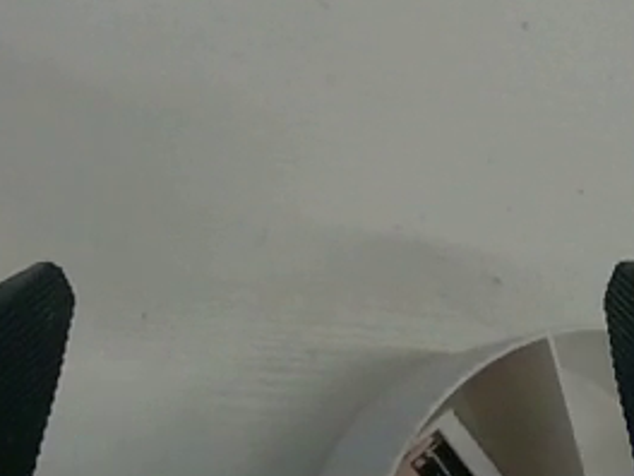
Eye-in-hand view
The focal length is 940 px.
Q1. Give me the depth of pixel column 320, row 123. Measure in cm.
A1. Around 36.2 cm.

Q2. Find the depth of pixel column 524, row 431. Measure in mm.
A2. Approximately 266 mm.

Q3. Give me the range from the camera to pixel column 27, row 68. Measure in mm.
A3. Roughly 340 mm.

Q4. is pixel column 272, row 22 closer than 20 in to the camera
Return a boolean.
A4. True

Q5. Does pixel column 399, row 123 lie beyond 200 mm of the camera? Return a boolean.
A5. True

